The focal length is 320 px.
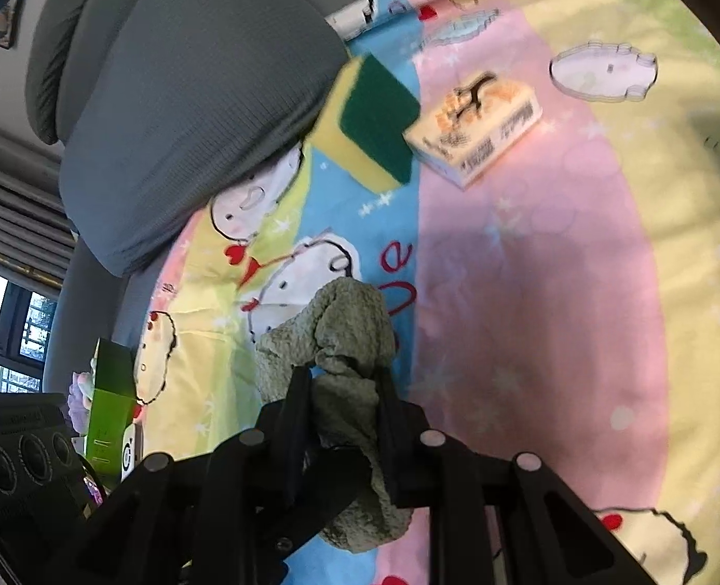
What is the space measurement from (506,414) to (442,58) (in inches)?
11.13

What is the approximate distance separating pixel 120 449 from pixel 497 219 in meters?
0.546

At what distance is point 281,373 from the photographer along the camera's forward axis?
0.123 m

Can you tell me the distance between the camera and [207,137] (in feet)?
0.972

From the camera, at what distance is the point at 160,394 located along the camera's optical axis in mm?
314

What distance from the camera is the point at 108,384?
0.339 m

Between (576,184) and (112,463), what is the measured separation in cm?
61.7

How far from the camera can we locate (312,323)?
12.0 cm

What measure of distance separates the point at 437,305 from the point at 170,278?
1.249 ft

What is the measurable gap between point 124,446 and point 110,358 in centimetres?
16.3

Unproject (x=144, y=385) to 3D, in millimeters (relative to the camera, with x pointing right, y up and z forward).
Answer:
(-291, -126, 348)

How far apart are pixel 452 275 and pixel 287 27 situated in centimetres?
31.6

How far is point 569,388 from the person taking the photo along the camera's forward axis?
100mm

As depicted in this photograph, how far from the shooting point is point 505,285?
13.4cm

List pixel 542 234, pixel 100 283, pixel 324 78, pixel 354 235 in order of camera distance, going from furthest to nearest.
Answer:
pixel 100 283 → pixel 324 78 → pixel 354 235 → pixel 542 234

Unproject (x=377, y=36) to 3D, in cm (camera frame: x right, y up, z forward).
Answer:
(2.9, 35.4, 33.7)

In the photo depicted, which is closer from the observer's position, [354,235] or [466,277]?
[466,277]

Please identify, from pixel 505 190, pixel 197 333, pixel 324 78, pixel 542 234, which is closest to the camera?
pixel 542 234

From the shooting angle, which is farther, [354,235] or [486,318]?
[354,235]

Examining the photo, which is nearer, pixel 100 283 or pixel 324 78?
pixel 324 78

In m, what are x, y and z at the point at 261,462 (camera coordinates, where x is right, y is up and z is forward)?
(-0.025, -0.043, 0.070)

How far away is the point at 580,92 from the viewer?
130mm

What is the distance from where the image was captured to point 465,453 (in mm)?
70
